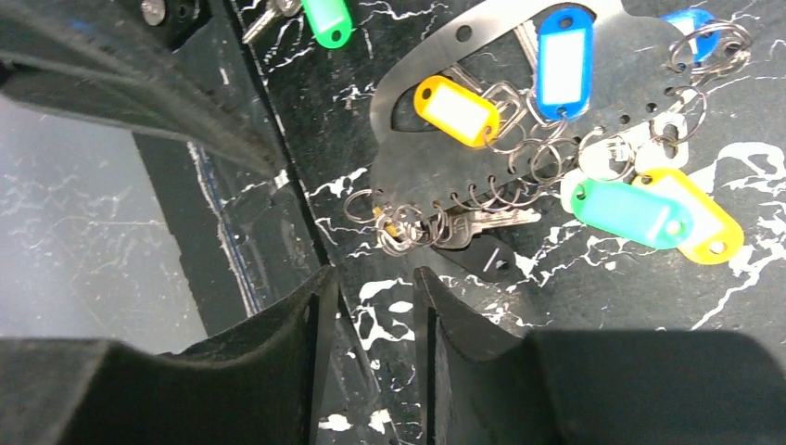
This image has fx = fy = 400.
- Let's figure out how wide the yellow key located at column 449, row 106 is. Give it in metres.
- 0.022 metres
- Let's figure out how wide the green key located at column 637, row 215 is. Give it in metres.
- 0.021 metres
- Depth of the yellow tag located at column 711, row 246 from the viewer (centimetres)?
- 16.7 centimetres
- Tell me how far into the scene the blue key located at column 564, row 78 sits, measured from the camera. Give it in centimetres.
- 17.1 centimetres
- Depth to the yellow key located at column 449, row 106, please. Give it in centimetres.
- 19.4 centimetres
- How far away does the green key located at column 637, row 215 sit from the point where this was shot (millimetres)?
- 169 millimetres
